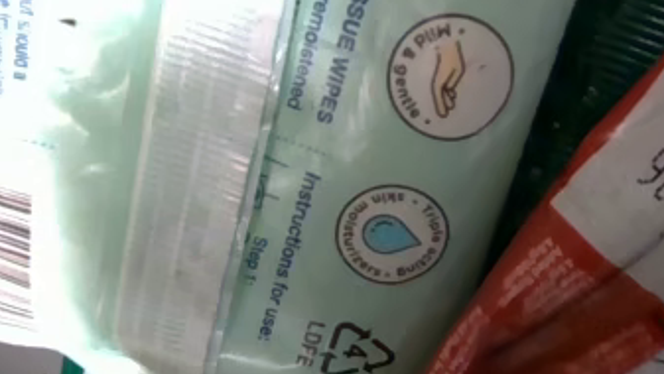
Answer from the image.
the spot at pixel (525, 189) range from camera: 3.1 inches
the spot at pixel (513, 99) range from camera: 2.8 inches
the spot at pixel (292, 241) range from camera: 3.1 inches
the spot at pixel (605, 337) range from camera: 2.8 inches
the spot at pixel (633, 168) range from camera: 2.6 inches
